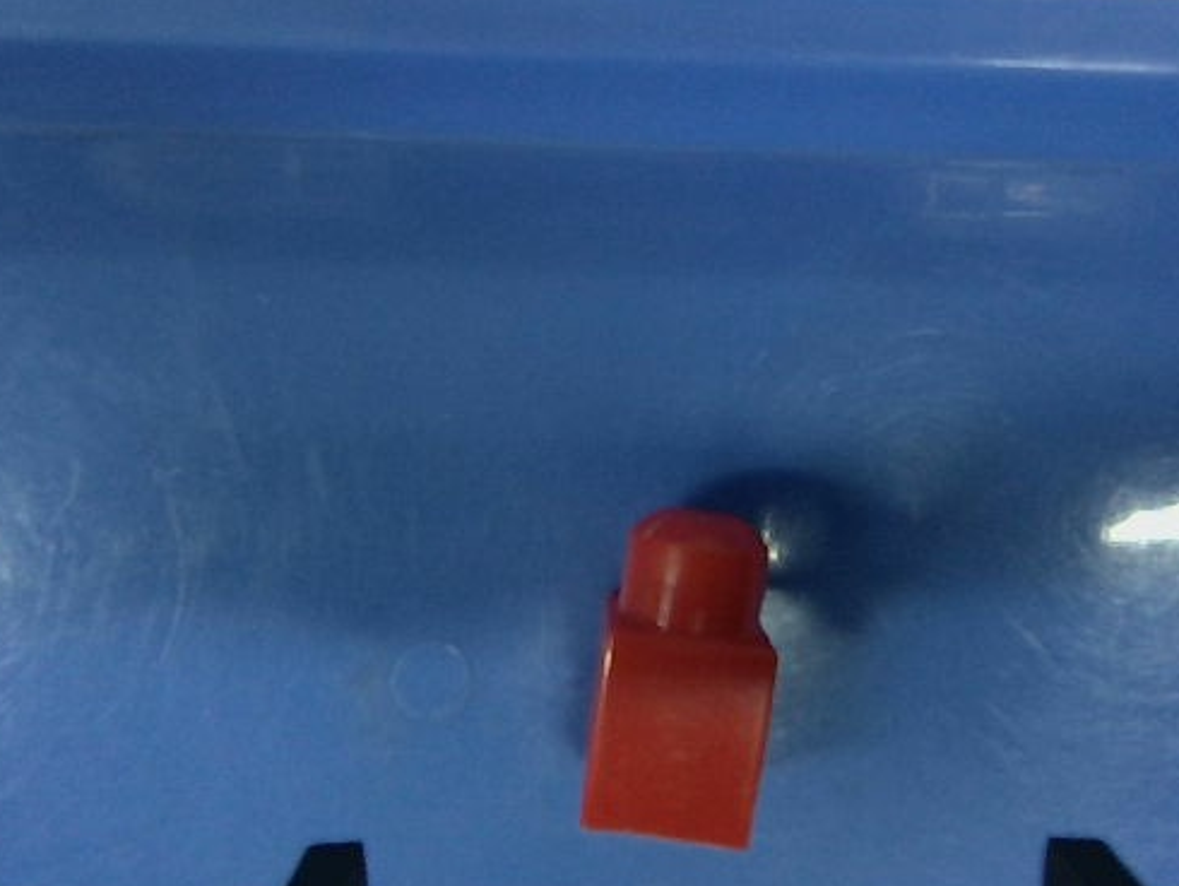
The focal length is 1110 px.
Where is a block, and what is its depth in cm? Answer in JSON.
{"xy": [679, 692], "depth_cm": 18.9}
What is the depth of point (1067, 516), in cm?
21.9
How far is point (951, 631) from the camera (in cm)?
22.1
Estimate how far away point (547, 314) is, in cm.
21.1
